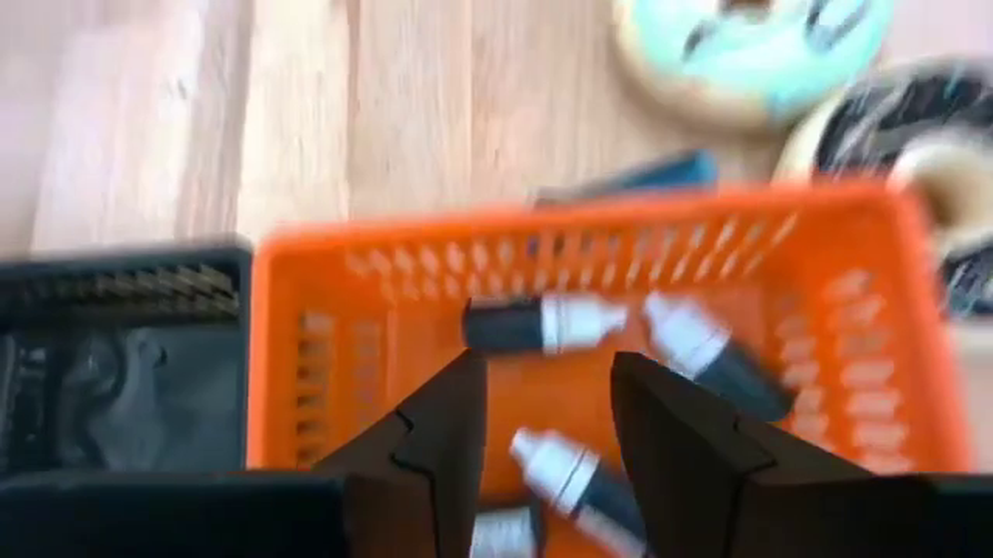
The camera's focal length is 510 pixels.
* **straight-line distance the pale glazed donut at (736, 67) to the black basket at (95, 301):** 219 mm
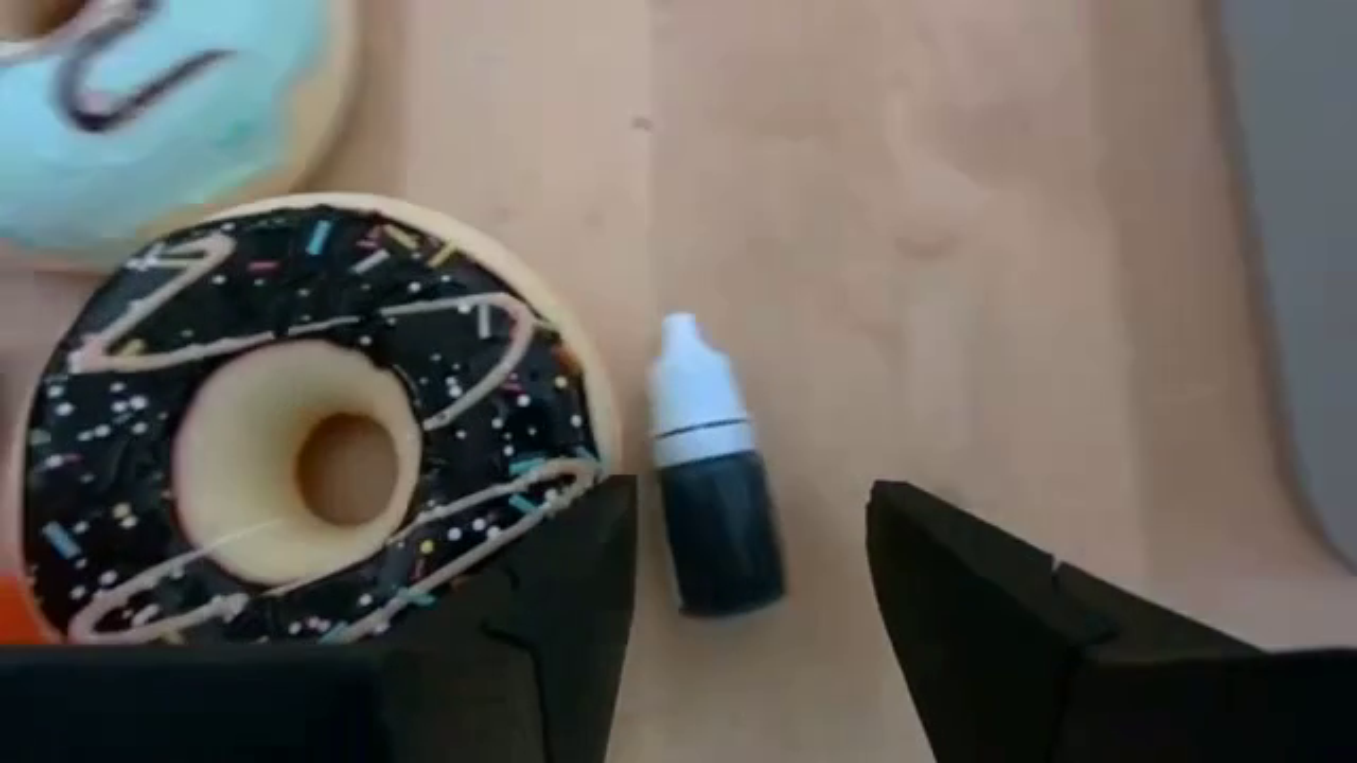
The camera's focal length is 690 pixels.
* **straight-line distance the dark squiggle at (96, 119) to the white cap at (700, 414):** 94 mm
